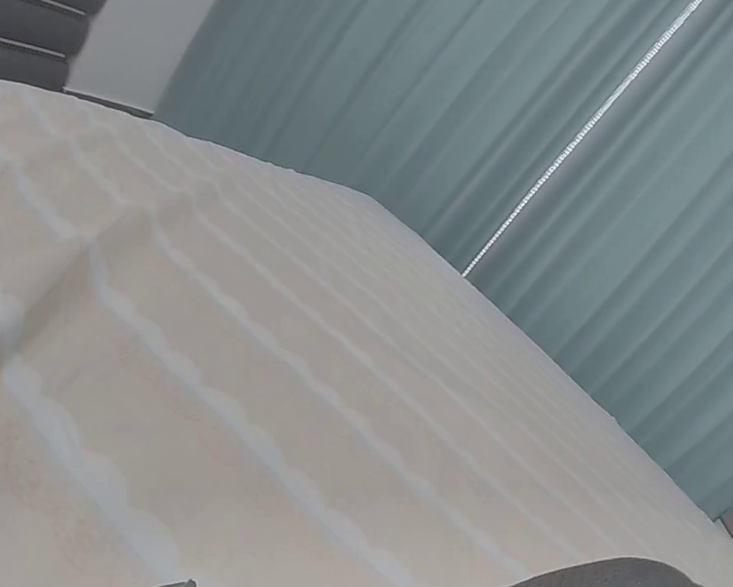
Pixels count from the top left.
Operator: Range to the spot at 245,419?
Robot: Approximately 20.5 cm.
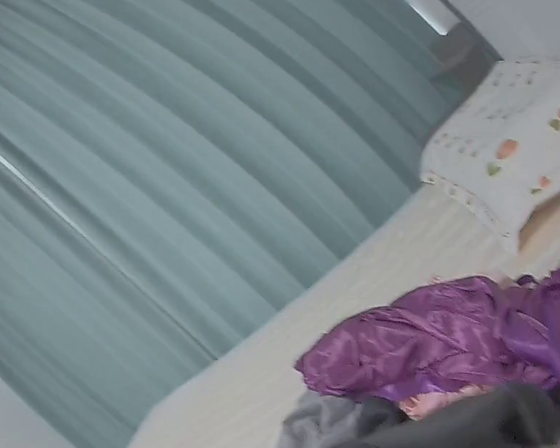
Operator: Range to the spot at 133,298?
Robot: Approximately 184.2 cm.
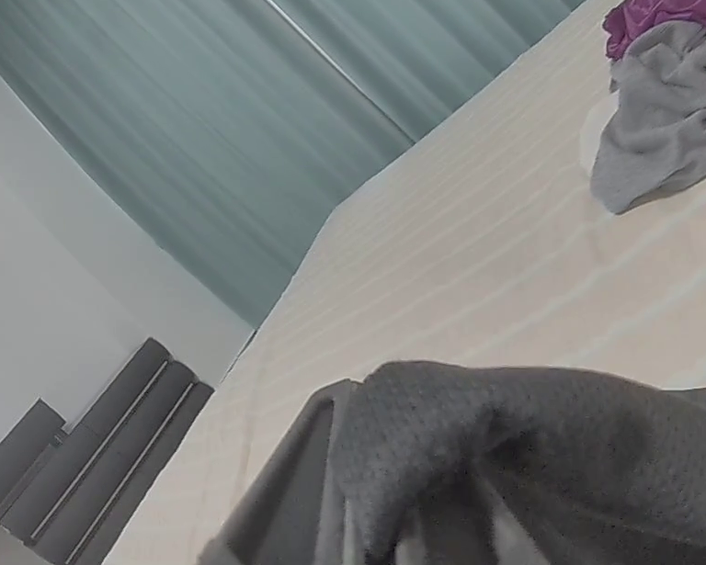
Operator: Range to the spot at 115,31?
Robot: Approximately 188.3 cm.
